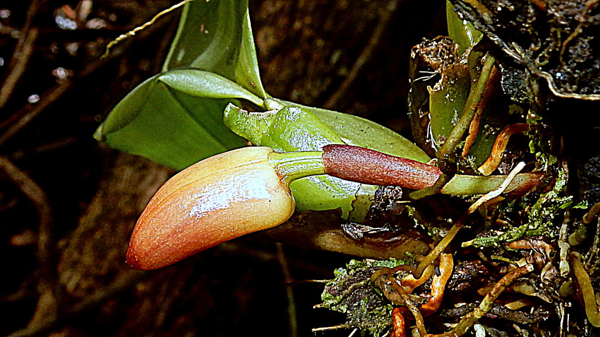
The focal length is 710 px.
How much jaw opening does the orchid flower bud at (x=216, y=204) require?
0.01 metres
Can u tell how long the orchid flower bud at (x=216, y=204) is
0.03 metres
